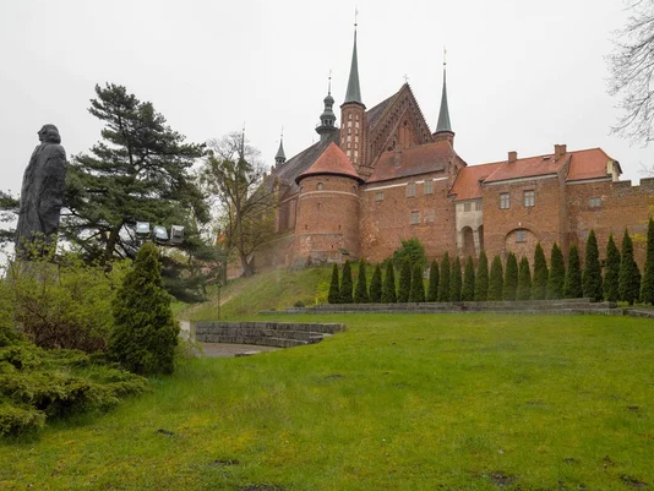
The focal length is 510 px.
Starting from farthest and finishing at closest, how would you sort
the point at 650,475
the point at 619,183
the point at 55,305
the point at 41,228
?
the point at 619,183 > the point at 41,228 > the point at 55,305 > the point at 650,475

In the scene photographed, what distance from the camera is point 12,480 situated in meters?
4.08

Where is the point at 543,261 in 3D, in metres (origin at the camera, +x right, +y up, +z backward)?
(10.03, -0.74, -23.60)

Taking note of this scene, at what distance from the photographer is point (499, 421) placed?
551cm

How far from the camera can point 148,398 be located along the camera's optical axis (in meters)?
6.52

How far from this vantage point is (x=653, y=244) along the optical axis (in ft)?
62.9

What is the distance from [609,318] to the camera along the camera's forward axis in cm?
1432

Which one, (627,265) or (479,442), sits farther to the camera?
(627,265)

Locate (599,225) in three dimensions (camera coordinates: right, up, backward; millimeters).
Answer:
(17803, 1274, -33313)

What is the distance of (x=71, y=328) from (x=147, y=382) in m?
2.22

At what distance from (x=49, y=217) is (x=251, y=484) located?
8.23 metres

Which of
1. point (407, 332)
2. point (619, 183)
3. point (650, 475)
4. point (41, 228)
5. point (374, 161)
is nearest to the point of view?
point (650, 475)

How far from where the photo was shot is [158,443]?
497 cm

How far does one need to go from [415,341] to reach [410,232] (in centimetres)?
2999

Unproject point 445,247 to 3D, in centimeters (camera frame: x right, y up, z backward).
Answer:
(910, -20, -3918)

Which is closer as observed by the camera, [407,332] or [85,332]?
[85,332]

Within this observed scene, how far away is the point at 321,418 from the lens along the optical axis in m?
5.81

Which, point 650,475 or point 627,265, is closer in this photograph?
point 650,475

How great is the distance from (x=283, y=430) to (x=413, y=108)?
159 ft

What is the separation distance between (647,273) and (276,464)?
18837 millimetres

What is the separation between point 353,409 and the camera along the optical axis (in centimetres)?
618

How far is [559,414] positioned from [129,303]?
19.8 ft

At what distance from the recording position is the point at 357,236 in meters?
43.5
